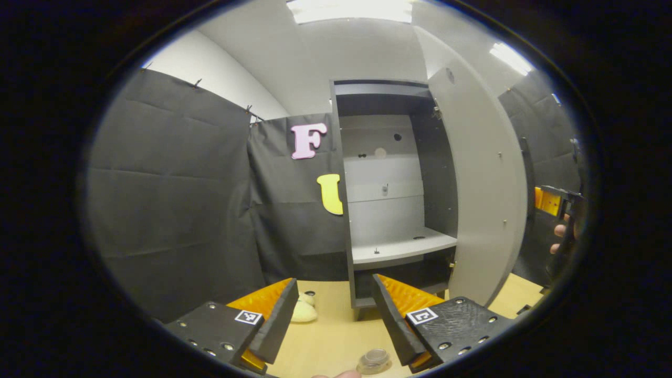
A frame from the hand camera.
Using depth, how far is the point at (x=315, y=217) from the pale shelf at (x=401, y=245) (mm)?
707
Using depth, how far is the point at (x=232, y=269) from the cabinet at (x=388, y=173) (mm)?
1141
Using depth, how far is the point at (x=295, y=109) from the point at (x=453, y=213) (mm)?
3385
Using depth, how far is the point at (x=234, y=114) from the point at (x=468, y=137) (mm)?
1518
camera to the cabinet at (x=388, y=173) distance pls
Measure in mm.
773
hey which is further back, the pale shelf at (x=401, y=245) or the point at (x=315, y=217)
point at (x=315, y=217)
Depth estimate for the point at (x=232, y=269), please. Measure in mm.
830
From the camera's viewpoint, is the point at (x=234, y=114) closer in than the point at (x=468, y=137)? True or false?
False
